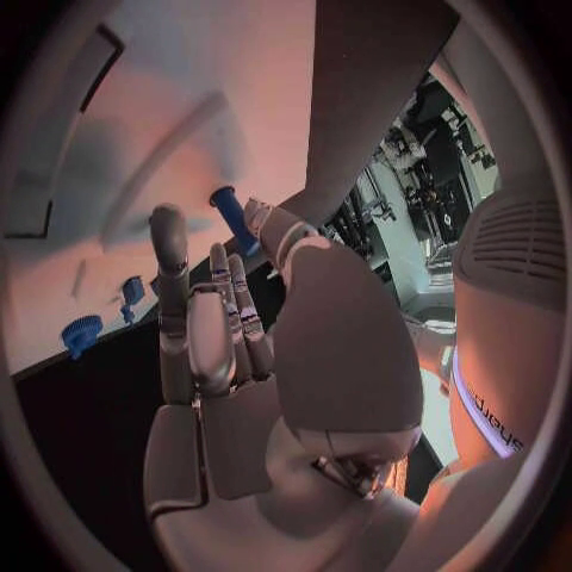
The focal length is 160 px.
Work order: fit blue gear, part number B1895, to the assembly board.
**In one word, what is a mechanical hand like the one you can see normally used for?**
Grasping

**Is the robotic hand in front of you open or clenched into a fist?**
Open, fingers extended

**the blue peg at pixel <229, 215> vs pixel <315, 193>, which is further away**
pixel <315, 193>

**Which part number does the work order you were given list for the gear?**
The work order lists part number B1895.

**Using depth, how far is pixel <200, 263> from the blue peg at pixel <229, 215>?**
15.5 cm

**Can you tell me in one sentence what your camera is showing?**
A grey robotic hand reaches towards a pale surface with a blue cylinder, a blue gear and another small blue part on it, with cluttered equipment in the background.

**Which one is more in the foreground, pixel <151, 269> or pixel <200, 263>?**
pixel <151, 269>

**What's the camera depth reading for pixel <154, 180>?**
6.3 cm

